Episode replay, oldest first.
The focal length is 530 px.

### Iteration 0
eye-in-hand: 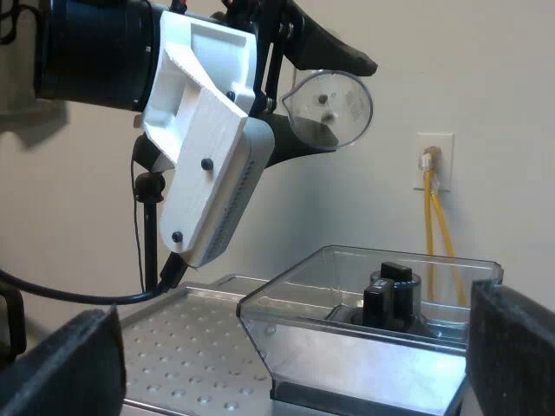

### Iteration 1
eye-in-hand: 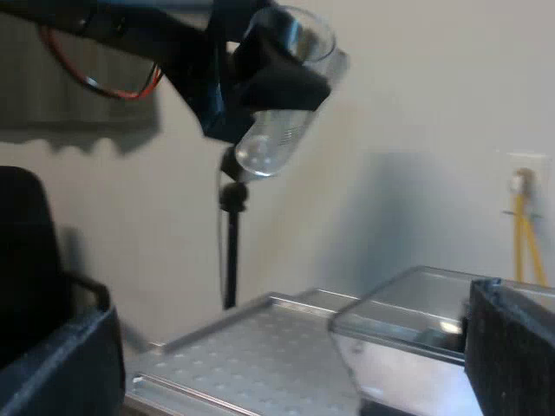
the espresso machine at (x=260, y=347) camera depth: 0.42 m.
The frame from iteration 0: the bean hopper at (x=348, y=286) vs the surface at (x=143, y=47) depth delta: 0.15 m.
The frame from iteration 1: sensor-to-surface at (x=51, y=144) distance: 2.03 m.
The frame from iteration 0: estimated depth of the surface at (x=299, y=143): 0.35 m.
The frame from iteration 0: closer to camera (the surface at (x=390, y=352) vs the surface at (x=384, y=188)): The surface at (x=390, y=352).
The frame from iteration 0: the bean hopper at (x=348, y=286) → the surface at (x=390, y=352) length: 0.16 m.
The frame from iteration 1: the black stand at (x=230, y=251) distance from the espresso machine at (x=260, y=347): 0.68 m.
